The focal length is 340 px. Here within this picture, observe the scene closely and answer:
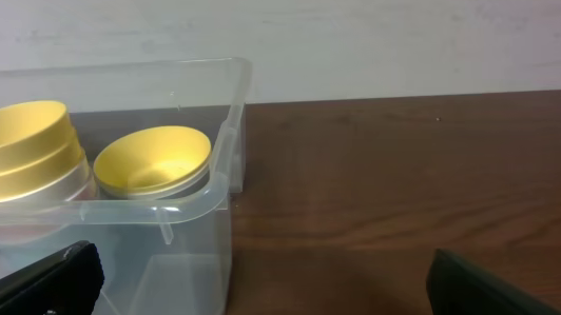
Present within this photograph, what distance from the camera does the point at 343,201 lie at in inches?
14.97

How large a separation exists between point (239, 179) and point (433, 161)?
9.56 inches

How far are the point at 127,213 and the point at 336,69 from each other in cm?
48.2

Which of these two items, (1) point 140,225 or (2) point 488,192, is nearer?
(1) point 140,225

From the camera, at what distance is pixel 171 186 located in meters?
0.305

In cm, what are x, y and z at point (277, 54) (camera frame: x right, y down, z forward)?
(-0.5, -17.2, 56.6)

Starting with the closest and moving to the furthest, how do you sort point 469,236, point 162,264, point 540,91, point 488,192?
1. point 162,264
2. point 469,236
3. point 488,192
4. point 540,91

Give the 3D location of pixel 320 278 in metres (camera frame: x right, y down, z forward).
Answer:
(0.033, 0.103, 0.294)

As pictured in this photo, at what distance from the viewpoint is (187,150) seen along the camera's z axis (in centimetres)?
37.6

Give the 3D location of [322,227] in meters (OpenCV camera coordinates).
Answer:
(0.041, 0.069, 0.347)

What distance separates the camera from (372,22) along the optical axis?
0.543m

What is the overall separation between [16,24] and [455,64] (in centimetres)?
72.9

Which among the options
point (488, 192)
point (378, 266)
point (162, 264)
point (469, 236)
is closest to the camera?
point (162, 264)

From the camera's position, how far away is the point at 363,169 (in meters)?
0.431

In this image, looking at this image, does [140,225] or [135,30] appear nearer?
[140,225]

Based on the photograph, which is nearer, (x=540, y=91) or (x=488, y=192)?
(x=488, y=192)

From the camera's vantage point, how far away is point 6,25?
1.723 feet

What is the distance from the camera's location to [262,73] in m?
0.583

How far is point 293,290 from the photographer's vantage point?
28.5cm

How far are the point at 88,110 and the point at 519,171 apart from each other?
0.527 metres

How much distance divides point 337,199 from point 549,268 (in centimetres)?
18.7

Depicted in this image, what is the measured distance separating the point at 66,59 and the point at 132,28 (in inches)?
5.32

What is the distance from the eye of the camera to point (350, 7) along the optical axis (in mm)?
529
